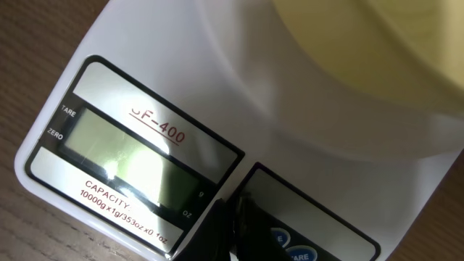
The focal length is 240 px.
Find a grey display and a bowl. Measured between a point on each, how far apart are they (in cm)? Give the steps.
Grey display: at (130, 151), depth ≈ 9.0 cm
Bowl: at (377, 51), depth ≈ 8.5 cm
Gap across the image ≈ 9.9 cm
Depth gap = 9.0 - 8.5 = 0.5 cm
Straight-line distance = √(gap across the image² + depth gap²) = √(9.9² + 0.5²) = 9.9 cm
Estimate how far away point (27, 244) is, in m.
0.106
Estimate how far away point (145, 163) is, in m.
0.091
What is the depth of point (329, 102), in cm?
8.2
